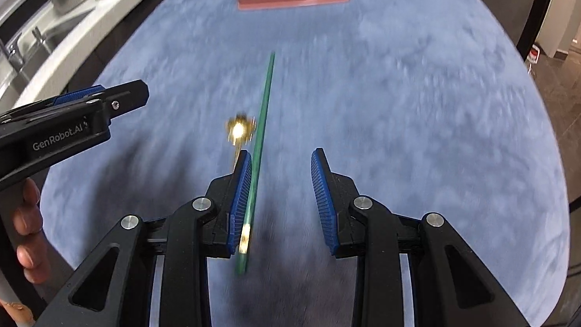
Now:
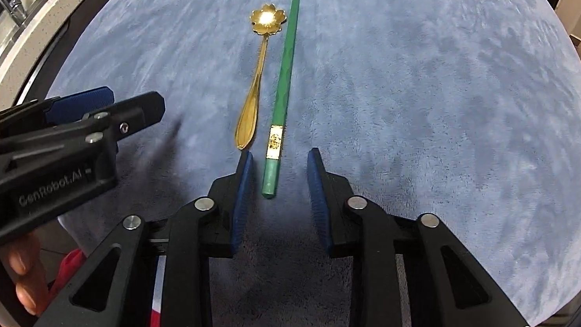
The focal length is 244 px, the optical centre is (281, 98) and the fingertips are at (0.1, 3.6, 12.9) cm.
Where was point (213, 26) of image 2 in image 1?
[196, 129]
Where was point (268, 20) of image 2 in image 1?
[239, 132]
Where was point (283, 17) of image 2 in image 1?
[252, 127]
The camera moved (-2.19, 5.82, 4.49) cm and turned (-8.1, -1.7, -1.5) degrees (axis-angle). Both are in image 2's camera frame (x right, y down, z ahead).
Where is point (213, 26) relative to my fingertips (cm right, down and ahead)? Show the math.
In image 1: (196, 129)
Lens distortion: too large to triangulate
Depth by eye ≈ 20.3 cm
Right of the camera ≈ -6.0 cm
Down from the camera ≈ -6.3 cm
Offset = (right, down, depth) - fingertips = (-6.0, -6.3, 20.3) - (0.1, 3.6, 12.9) = (-6.1, -9.9, 7.4) cm
If I closed now, would that point be between the fingertips? no
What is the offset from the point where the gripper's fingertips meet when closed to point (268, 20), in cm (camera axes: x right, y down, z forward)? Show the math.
In image 1: (239, 132)
Lens distortion: small
Without the rotation = (239, 132) rotated by (8.1, 1.7, 1.5) degrees = (246, 96)
Shift in y = 96 - 20 = 76 px
Pixels from centre = 96 - 98 = -2 px
Depth = (focal length * move down - pixels from centre * move ahead) / shift = (244 * 5.82 - (-2) * 4.49) / 76 = (1420.08 - (-8.98)) / 76 = 1429.06 / 76 = 18.8 cm
Right of the camera ≈ -1.0 cm
Down from the camera ≈ -6.2 cm
Offset = (right, down, depth) - fingertips = (-1.0, -6.2, 18.8) - (0.1, 3.6, 12.9) = (-1.1, -9.8, 5.9) cm
If I closed now, would that point be between the fingertips? no
